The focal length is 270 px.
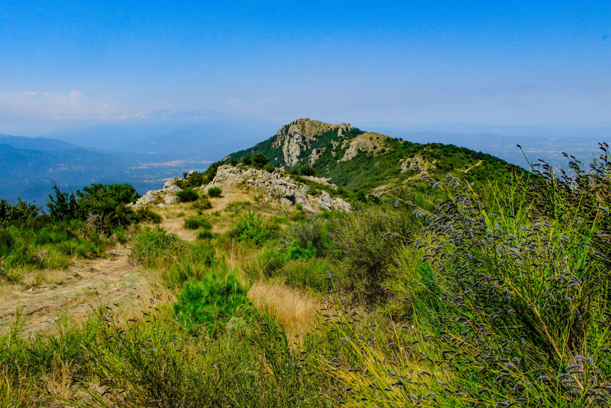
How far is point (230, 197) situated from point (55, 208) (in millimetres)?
8567

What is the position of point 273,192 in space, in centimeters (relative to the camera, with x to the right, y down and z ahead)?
(-201, -75, 1700)

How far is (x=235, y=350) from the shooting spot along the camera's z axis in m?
2.05

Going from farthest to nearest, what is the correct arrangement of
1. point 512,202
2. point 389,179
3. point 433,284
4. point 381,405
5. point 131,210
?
1. point 389,179
2. point 131,210
3. point 433,284
4. point 512,202
5. point 381,405

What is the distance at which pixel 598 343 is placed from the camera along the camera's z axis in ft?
4.17

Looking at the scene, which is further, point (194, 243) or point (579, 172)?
point (194, 243)

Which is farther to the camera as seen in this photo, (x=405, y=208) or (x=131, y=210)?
(x=131, y=210)

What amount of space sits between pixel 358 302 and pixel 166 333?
2.77 meters

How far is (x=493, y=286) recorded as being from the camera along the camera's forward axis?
1462mm

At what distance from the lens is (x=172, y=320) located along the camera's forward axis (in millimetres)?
2611

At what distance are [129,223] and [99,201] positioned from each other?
3.69 feet

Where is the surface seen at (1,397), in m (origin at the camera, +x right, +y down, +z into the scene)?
(-2.08, 1.32, 1.82)

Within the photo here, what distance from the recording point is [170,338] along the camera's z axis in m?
2.18

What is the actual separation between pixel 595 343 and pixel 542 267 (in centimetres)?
40

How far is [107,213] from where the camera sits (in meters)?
8.55

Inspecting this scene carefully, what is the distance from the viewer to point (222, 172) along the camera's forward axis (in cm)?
2356

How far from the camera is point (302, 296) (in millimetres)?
4254

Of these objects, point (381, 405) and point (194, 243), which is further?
point (194, 243)

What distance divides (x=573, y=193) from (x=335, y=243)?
3.73 meters

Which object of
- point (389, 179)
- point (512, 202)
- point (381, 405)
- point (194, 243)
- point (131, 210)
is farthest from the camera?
point (389, 179)

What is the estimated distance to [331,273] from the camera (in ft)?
15.4

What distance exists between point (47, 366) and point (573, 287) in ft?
12.9

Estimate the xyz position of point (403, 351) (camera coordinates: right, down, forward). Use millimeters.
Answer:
(675, 1014, 1831)
